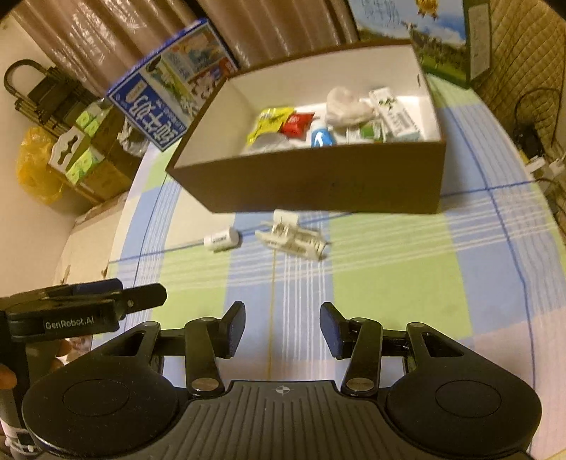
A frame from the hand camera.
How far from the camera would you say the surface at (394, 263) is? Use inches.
11.0
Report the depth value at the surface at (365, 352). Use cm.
7.2
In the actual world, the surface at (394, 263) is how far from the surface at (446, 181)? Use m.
0.138
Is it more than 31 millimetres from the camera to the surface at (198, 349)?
yes
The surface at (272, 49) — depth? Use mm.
1207
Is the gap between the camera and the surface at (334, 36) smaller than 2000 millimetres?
yes
